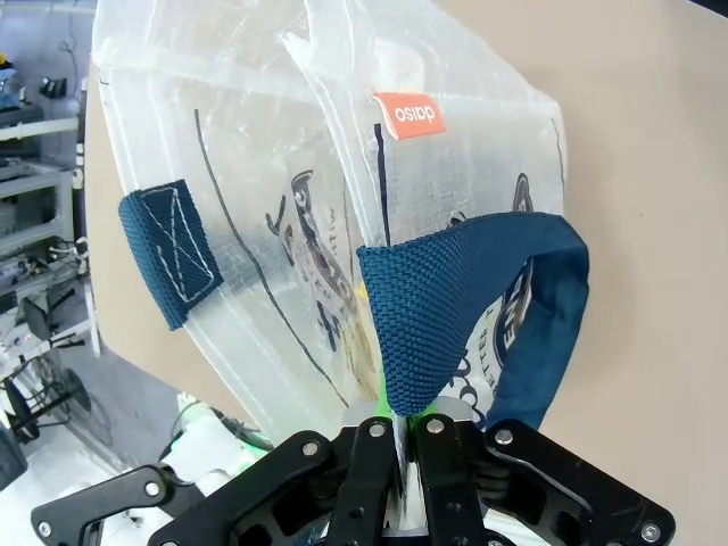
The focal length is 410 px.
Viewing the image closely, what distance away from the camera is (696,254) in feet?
0.933

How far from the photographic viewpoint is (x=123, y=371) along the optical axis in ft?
6.454

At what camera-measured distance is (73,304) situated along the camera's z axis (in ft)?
6.473

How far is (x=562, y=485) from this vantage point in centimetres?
7.7

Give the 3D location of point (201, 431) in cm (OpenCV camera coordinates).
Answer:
(-33.6, 30.2, 74.6)

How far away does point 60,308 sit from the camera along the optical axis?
2027mm

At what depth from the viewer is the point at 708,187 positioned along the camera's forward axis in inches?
10.48

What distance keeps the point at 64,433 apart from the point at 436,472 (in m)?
3.530

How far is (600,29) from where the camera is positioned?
265 millimetres

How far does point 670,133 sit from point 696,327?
17.7cm

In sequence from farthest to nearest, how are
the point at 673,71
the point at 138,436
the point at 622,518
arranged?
the point at 138,436, the point at 673,71, the point at 622,518

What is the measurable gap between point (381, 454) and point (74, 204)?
7.763 ft

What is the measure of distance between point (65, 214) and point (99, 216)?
1687 millimetres

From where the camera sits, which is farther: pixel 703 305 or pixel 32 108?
pixel 32 108

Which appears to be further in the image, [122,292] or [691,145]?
[122,292]

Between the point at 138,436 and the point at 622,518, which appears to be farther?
the point at 138,436

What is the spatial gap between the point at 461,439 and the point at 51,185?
2327mm

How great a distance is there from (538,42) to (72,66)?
240.2cm

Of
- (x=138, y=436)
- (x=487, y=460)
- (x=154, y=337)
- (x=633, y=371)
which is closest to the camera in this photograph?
(x=487, y=460)

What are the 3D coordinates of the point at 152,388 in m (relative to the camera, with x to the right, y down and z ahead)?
(-1.120, 0.556, 1.891)

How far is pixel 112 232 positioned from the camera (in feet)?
1.745

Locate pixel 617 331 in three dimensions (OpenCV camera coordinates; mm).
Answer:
(224, 46, 327)

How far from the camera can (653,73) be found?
0.849ft
